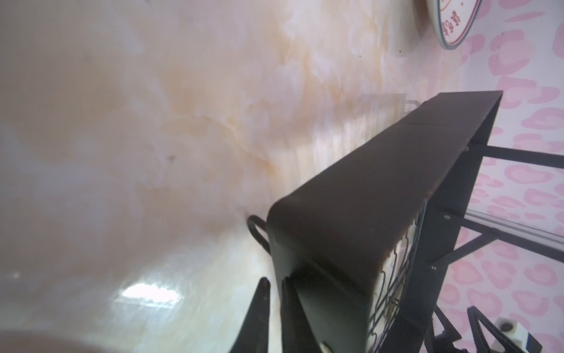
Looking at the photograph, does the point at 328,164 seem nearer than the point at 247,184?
No

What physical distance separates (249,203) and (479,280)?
86.0 centimetres

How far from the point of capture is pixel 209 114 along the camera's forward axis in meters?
0.09

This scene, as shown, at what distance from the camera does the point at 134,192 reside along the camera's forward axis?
7.5cm

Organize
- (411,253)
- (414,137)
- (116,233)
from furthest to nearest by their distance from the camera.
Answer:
(411,253), (414,137), (116,233)

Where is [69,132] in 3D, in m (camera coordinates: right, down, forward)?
(-0.063, -0.012, 0.060)

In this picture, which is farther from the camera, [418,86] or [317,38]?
[418,86]

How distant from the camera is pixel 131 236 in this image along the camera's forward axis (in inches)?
3.06

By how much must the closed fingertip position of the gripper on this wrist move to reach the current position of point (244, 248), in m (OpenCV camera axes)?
(-0.017, -0.011, 0.024)

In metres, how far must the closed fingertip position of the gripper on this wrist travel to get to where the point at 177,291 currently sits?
0.05

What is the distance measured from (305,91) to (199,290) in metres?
0.12

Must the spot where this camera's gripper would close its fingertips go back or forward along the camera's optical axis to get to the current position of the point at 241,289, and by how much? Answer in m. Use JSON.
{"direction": "forward", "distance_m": 0.030}

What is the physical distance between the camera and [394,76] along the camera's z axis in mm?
188

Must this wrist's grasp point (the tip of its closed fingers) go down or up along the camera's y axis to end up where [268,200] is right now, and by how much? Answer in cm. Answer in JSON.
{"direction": "up", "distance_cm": 3.7}

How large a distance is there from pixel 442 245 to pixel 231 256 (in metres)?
0.33

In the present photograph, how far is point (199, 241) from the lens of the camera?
98 mm

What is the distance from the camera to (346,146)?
0.537 feet

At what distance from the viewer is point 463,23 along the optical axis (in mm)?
224

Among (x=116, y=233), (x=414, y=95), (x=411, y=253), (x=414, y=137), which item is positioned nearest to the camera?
(x=116, y=233)

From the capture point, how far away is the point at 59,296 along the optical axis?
2.67 inches

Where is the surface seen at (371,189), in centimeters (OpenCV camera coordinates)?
(4.4, 0.6, 9.0)

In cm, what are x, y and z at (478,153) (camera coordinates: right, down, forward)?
(23.7, -2.5, 22.9)

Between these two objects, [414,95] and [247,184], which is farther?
[414,95]

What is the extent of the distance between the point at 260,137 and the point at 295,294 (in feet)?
0.23

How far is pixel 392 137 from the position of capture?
0.451 ft

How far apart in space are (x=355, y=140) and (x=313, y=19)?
94 mm

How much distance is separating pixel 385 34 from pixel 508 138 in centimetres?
49.6
